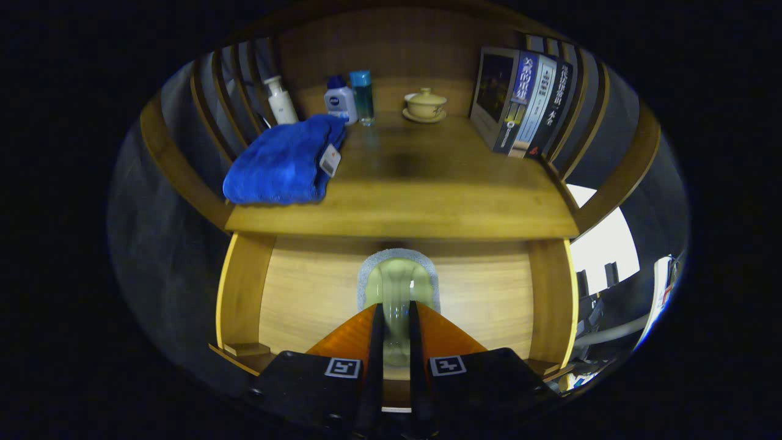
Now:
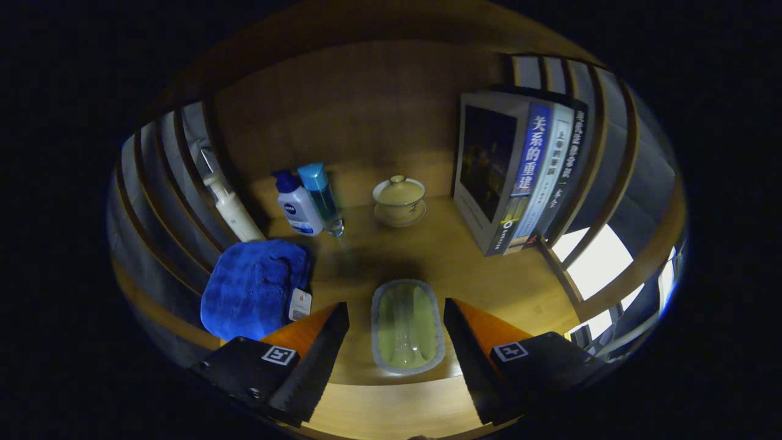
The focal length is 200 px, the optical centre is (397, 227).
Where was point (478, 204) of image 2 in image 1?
[488, 113]
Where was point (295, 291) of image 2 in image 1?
[330, 146]
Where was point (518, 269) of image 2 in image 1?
[521, 168]
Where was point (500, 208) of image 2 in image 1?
[503, 110]
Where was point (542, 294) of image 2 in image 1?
[541, 191]
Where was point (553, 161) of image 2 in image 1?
[543, 86]
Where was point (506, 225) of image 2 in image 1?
[509, 124]
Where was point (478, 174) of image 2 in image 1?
[490, 94]
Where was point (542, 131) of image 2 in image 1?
[530, 66]
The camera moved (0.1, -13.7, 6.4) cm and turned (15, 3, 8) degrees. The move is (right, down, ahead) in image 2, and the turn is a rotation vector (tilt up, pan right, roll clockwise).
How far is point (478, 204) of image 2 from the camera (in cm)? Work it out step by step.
Match in image 1: (488, 113)
Lens distortion: too large to triangulate
Depth by eye ≈ 28.7 cm
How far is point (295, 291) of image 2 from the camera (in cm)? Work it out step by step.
Match in image 1: (330, 146)
Lens distortion: too large to triangulate
Depth by eye ≈ 21.5 cm
